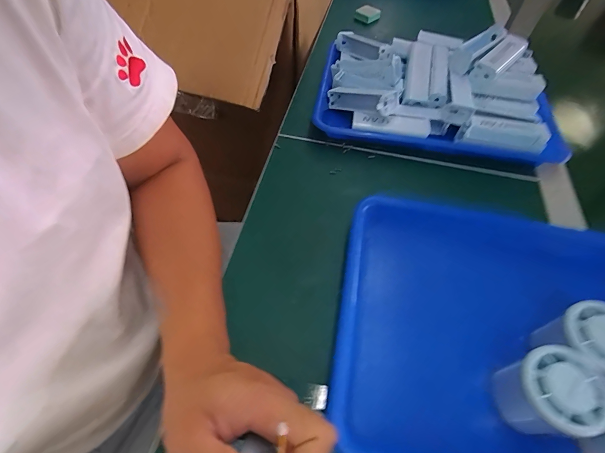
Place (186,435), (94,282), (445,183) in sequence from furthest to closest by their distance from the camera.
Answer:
(445,183)
(94,282)
(186,435)

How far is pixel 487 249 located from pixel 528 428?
0.164m

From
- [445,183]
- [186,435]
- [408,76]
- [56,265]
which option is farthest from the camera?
[408,76]

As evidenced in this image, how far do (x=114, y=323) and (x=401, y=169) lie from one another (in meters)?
0.368

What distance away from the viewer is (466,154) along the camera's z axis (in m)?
0.431

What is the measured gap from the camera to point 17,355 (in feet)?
0.720

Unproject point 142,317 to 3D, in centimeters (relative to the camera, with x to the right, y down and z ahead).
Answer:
(-14.8, 8.4, 30.9)

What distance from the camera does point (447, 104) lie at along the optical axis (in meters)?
0.441

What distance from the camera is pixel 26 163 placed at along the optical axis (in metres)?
0.194

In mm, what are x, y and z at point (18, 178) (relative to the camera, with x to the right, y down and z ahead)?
(-163, -27, 192)

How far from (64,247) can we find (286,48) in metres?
0.466

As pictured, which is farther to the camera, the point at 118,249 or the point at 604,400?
the point at 118,249

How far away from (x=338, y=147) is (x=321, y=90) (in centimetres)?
10.8

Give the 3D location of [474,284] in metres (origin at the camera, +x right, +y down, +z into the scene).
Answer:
(0.182, 0.062, 0.354)

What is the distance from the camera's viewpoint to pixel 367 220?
0.363 meters

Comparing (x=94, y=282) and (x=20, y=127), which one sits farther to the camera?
(x=94, y=282)

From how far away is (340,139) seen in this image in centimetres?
44.9

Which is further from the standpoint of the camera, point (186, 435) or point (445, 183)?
point (445, 183)

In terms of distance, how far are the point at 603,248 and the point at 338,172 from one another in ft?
0.951

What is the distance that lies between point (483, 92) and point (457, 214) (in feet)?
0.783

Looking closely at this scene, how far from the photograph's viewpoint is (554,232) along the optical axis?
13.73 inches

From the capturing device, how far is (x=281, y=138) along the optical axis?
1.498 feet

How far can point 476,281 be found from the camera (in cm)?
35.3
